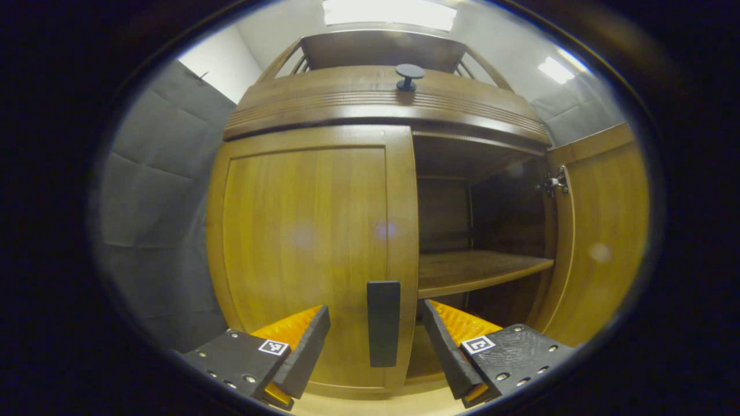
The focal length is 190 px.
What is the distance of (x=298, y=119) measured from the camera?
0.266ft

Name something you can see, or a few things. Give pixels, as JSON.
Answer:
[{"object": "bare shelf", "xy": [473, 269]}, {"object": "round dark knob", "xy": [409, 76]}]
